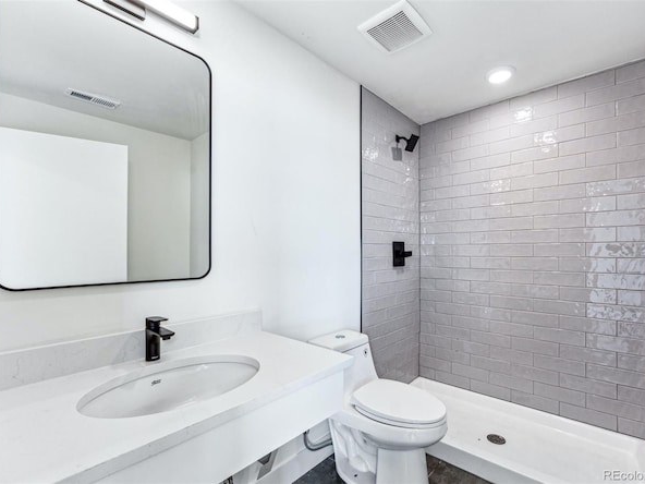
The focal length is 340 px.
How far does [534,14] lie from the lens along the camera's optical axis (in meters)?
1.61

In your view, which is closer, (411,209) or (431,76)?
(431,76)

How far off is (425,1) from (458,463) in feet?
7.99

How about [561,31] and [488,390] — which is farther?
[488,390]

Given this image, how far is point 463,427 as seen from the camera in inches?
86.7

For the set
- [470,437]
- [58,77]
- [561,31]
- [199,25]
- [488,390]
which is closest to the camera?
[58,77]

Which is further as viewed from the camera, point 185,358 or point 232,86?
point 232,86

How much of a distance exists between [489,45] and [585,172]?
103 centimetres

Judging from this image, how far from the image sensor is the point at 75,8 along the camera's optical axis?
112 centimetres

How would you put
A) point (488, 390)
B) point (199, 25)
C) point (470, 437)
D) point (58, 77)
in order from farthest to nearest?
point (488, 390) > point (470, 437) > point (199, 25) > point (58, 77)

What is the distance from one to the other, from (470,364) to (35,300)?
8.76ft

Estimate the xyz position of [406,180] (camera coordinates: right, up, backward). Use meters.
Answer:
(0.69, 0.50, -2.74)

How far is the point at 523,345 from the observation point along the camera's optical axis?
235cm

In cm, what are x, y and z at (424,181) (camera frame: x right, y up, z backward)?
(88, 52, -287)

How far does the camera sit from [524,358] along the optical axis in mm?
2344

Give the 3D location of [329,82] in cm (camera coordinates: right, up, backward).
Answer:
(4, 98, -207)

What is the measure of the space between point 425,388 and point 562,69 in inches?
96.2

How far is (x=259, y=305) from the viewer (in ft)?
5.34

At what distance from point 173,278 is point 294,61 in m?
1.32

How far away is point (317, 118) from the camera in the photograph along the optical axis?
1.98m

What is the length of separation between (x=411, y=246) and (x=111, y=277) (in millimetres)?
2170

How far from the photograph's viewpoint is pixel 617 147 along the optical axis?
202cm

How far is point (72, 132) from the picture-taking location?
3.64ft
